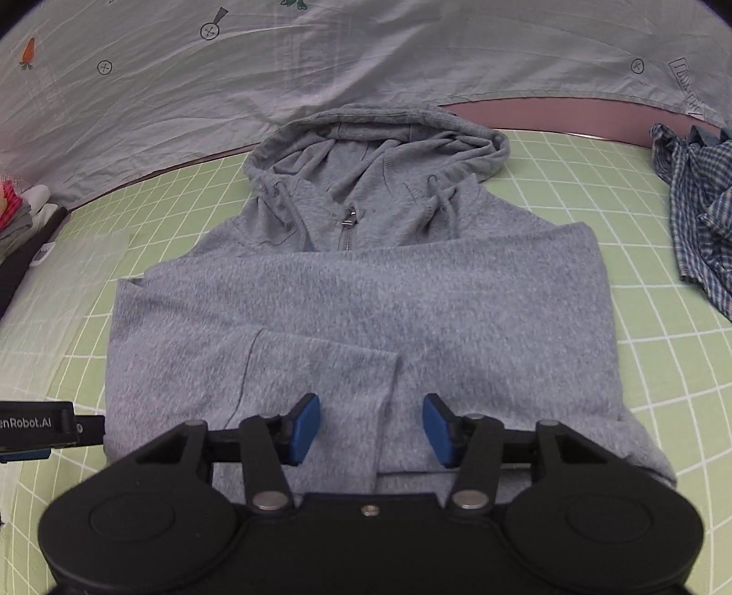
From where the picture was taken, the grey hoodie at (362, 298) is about 19 cm away.
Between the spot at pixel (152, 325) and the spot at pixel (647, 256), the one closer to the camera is the spot at pixel (152, 325).
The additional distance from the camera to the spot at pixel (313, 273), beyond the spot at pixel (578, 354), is 5 cm.
